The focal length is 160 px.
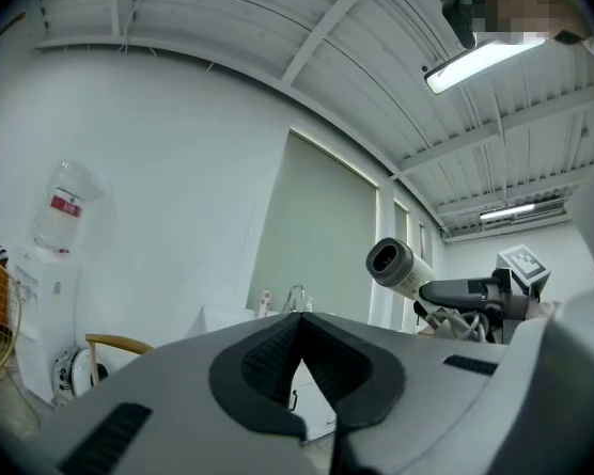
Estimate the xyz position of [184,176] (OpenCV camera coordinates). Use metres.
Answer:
(-0.709, -0.382, 0.859)

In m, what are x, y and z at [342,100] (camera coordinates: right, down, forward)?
(0.464, -1.413, 1.328)

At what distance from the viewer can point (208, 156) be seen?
3.118 ft

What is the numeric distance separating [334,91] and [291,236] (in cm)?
150.6

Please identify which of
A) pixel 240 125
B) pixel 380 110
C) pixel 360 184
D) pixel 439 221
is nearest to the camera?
pixel 240 125

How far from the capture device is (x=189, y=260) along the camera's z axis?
828 mm

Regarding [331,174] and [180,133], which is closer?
[180,133]

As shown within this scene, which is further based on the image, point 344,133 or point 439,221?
point 439,221

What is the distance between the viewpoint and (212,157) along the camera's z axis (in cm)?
96.1

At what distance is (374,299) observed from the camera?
181.2cm

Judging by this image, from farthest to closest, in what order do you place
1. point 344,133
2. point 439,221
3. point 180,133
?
point 439,221, point 344,133, point 180,133

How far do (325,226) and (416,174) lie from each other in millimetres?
1840

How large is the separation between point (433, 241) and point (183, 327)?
4.13 m

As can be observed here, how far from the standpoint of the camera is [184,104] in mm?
875

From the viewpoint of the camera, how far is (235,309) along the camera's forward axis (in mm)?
916

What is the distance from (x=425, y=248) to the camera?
268.4 centimetres

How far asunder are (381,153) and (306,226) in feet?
4.50

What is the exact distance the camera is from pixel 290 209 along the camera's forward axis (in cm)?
137.3

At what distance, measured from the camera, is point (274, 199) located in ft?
4.29

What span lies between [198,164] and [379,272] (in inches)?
45.80

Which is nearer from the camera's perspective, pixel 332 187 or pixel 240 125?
pixel 240 125

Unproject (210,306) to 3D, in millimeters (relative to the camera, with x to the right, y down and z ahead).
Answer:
(-498, 403, 830)

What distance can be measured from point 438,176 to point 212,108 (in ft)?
9.90
